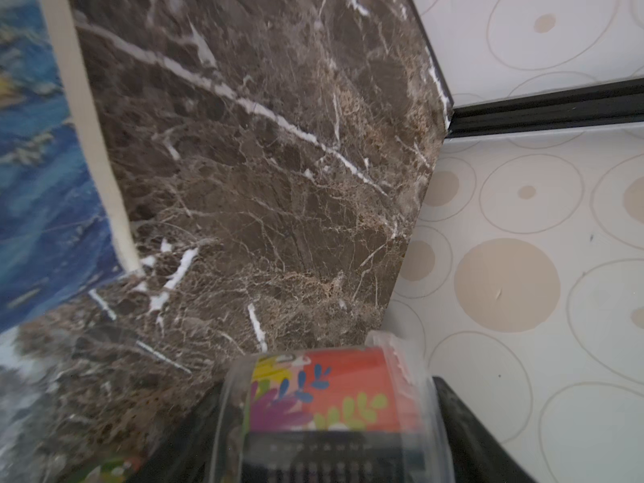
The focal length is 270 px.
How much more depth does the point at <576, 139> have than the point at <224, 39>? It's 161 millimetres deeper.
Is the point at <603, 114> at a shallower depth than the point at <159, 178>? no
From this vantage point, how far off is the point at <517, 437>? Its depth is about 260 millimetres.
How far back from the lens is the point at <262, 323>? The point at <262, 323> sits about 203 millimetres away.
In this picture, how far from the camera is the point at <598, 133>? Around 306 millimetres.
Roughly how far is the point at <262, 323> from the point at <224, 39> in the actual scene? I'd say 172 millimetres.
